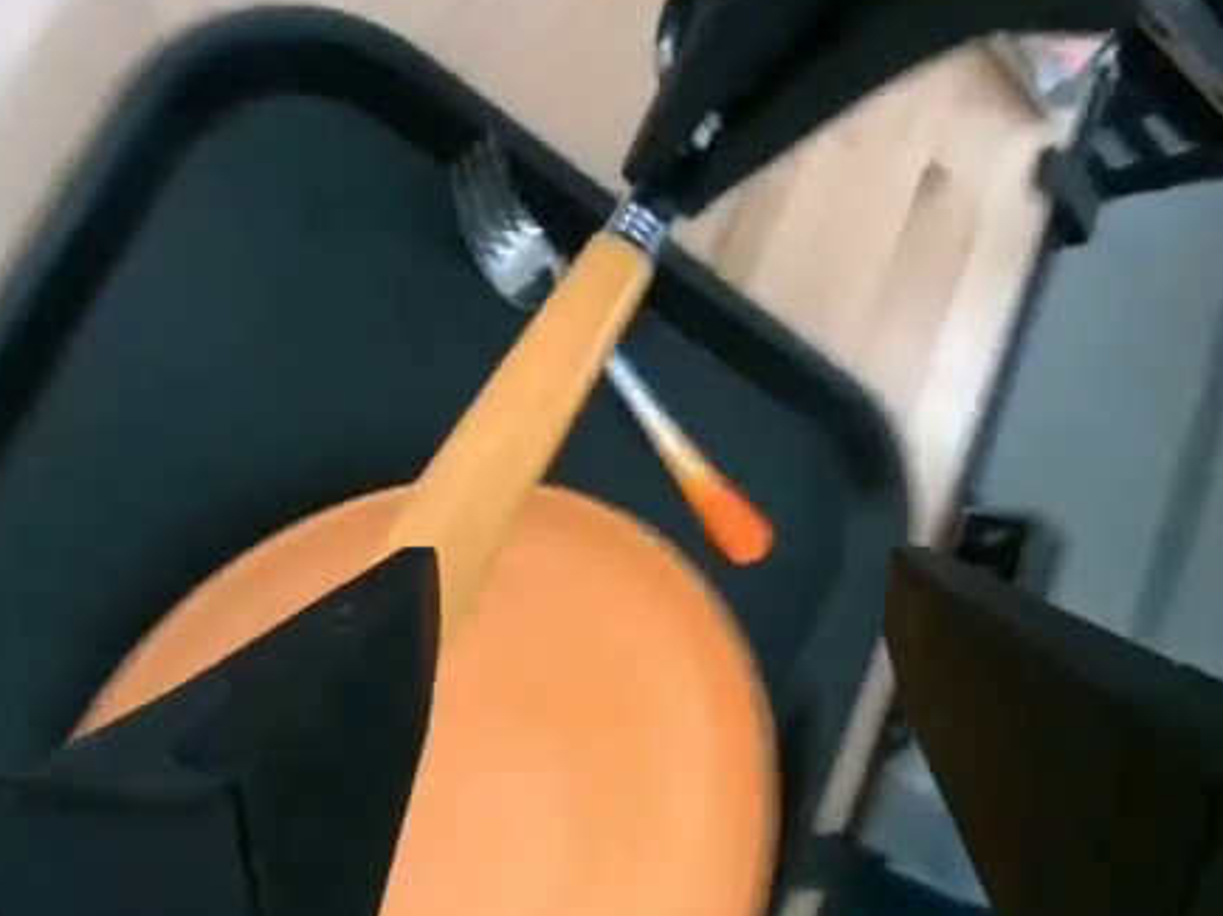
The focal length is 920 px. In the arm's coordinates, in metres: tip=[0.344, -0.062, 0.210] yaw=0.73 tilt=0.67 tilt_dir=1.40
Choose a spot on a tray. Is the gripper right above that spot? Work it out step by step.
Tray: pixel (226, 362)
Spot straight below the gripper: (264, 520)
Gap right in the picture ~ -0.012 m
Gap up in the picture ~ 0.050 m
Picture right, in the arm's axes = (cos(yaw), sin(yaw)) = (cos(0.73), sin(0.73)) = (0.745, 0.667)
Picture up, in the arm's axes = (-sin(yaw), cos(yaw)) = (-0.667, 0.745)
Move = gap right * picture right + gap up * picture up = -0.012 * (0.745, 0.667) + 0.050 * (-0.667, 0.745) = (-0.042, 0.029) m
Target = tip + move = (0.344, -0.062) + (-0.042, 0.029) = (0.302, -0.033) m
Length of the move = sqrt((-0.042)**2 + 0.029**2) = 0.051 m
Lined up (within 0.02 m)? 0.051 >= 0.02, so no
